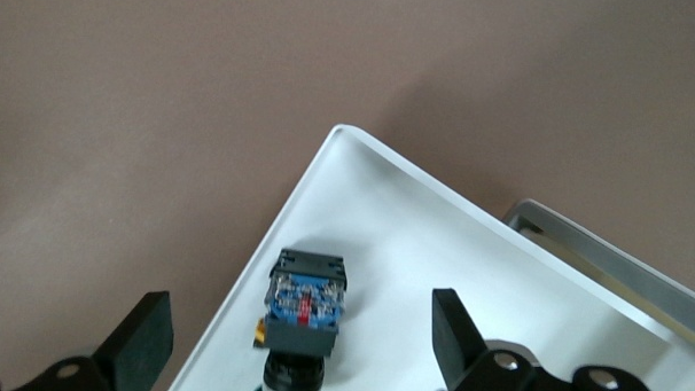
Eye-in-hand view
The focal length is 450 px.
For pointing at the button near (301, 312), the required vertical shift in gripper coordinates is down.
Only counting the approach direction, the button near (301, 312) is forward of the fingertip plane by 1.5 in.
